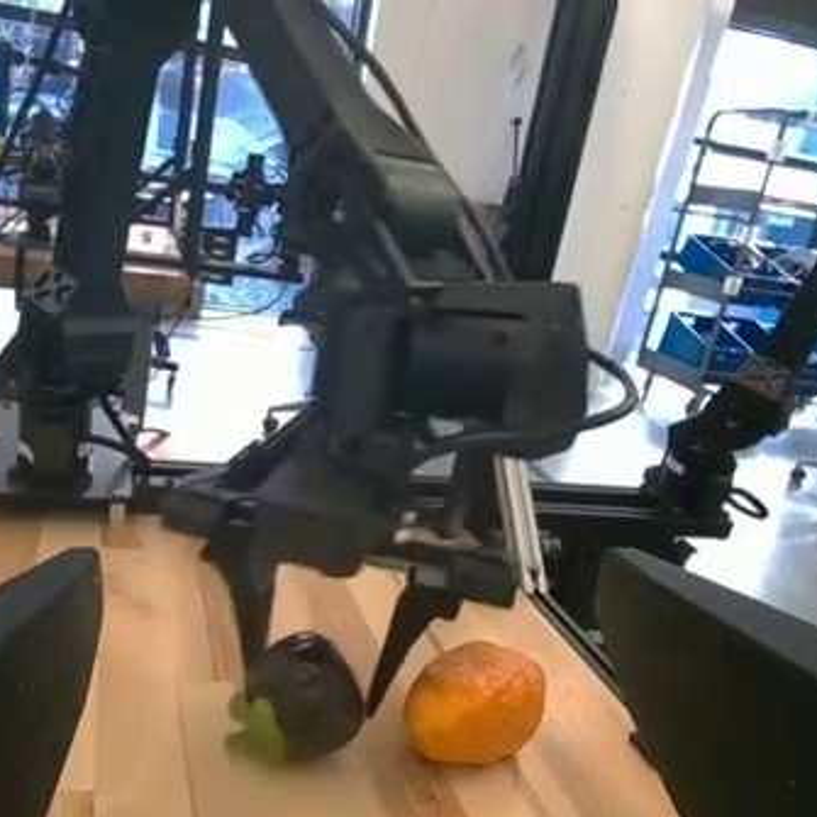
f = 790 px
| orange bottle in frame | false |
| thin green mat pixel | not found |
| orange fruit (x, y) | x=476, y=703 |
